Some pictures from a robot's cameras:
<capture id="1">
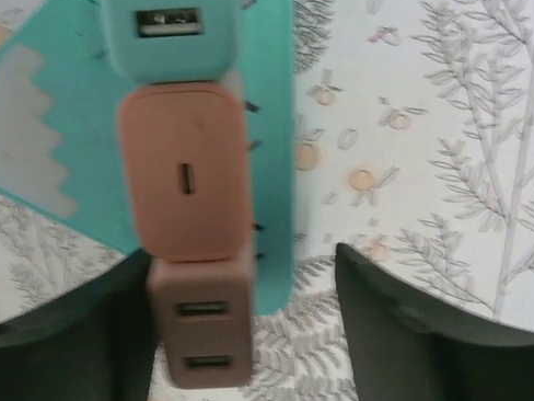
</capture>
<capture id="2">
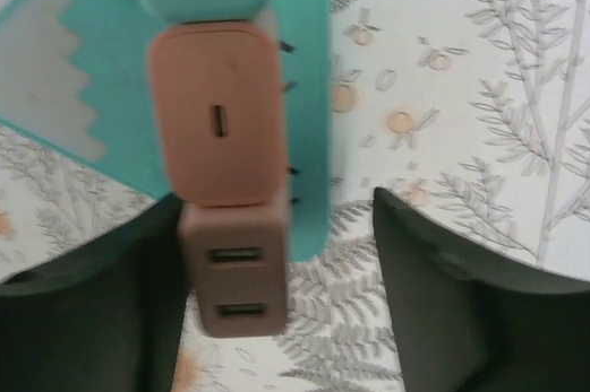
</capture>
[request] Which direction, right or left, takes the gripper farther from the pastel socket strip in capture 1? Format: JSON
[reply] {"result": "right"}
